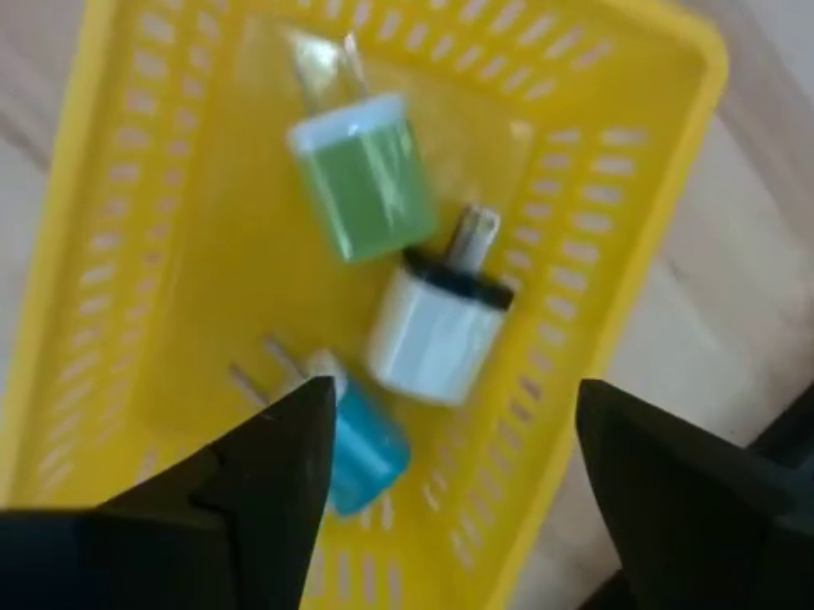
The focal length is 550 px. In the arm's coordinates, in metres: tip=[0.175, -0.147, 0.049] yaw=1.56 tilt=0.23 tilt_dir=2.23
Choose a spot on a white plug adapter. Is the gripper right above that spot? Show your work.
White plug adapter: pixel (434, 331)
Spot straight below the gripper: (425, 353)
Offset right in the image ≈ 0.002 m
Offset up in the image ≈ 0.006 m
Image right, in the arm's axes = (cos(yaw), sin(yaw)) = (cos(1.56), sin(1.56)) = (0.011, 1.000)
Image up, in the arm's axes = (-sin(yaw), cos(yaw)) = (-1.000, 0.011)
Move = offset right × image right + offset up × image up = 0.002 × (0.011, 1.000) + 0.006 × (-1.000, 0.011) = (-0.006, 0.002) m
Target = tip + move = (0.175, -0.147) + (-0.006, 0.002) = (0.169, -0.145) m
Length of the move = √((-0.006)² + 0.002²) = 0.006 m
Lined up (within 0.02 m)? 0.006 < 0.02, so yes
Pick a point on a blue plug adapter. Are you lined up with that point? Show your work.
Blue plug adapter: pixel (358, 453)
Spot straight below the gripper: (425, 353)
Offset right in the image ≈ -0.018 m
Offset up in the image ≈ -0.027 m
Image right, in the arm's axes = (cos(yaw), sin(yaw)) = (cos(1.56), sin(1.56)) = (0.011, 1.000)
Image up, in the arm's axes = (-sin(yaw), cos(yaw)) = (-1.000, 0.011)
Move = offset right × image right + offset up × image up = -0.018 × (0.011, 1.000) + (-0.027) × (-1.000, 0.011) = (0.027, -0.018) m
Target = tip + move = (0.175, -0.147) + (0.027, -0.018) = (0.202, -0.165) m
Length of the move = √(0.027² + (-0.018)²) = 0.032 m
Lined up (within 0.02 m)? 0.032 ≥ 0.02, so no
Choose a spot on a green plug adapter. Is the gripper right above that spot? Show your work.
Green plug adapter: pixel (358, 175)
Spot straight below the gripper: (425, 353)
Offset right in the image ≈ -0.016 m
Offset up in the image ≈ 0.044 m
Image right, in the arm's axes = (cos(yaw), sin(yaw)) = (cos(1.56), sin(1.56)) = (0.011, 1.000)
Image up, in the arm's axes = (-sin(yaw), cos(yaw)) = (-1.000, 0.011)
Move = offset right × image right + offset up × image up = -0.016 × (0.011, 1.000) + 0.044 × (-1.000, 0.011) = (-0.044, -0.016) m
Target = tip + move = (0.175, -0.147) + (-0.044, -0.016) = (0.131, -0.163) m
Length of the move = √((-0.044)² + (-0.016)²) = 0.047 m
Lined up (within 0.02 m)? 0.047 ≥ 0.02, so no
